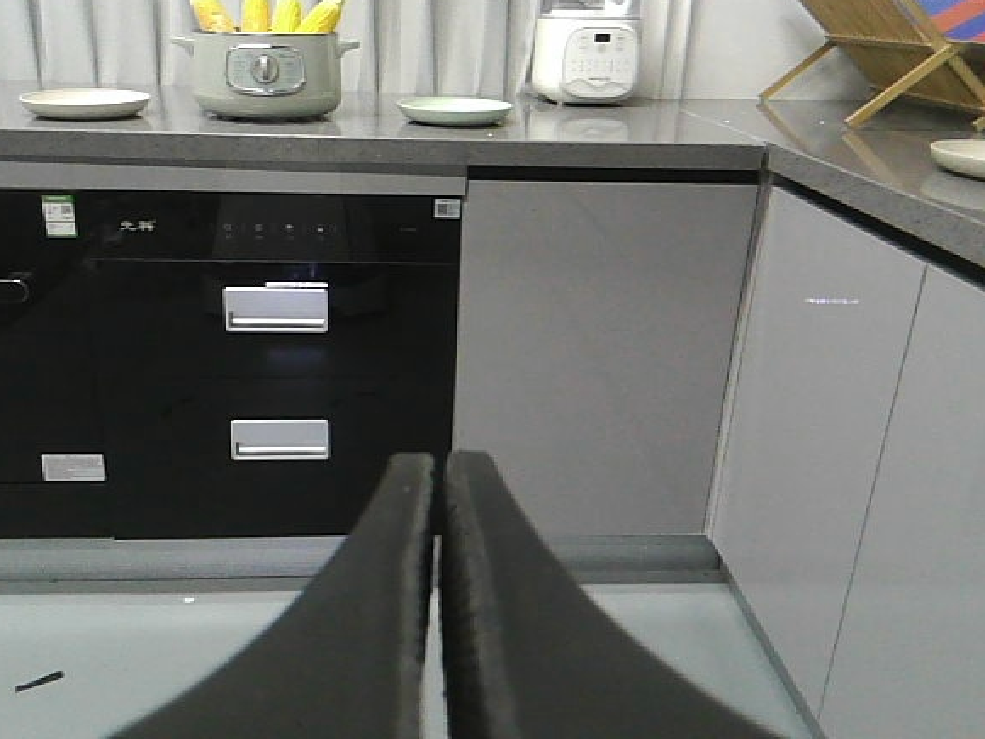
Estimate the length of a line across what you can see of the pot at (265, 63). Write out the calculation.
Real size ≈ 12.6 cm
Edge pixels: (265, 33), (265, 118)
Size in the image = 118 − 33 = 85 px
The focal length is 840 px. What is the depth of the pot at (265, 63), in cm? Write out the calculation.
Distance from the camera = focal length × real size / size in the image = 840 × 12.6 / 85 = 124.5 cm
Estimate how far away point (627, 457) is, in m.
1.477
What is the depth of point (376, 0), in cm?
177.0
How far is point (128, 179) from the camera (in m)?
1.260
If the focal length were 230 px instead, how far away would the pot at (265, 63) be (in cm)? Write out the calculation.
Distance from the camera = focal length × real size / size in the image = 230 × 12.6 / 85 = 34.1 cm
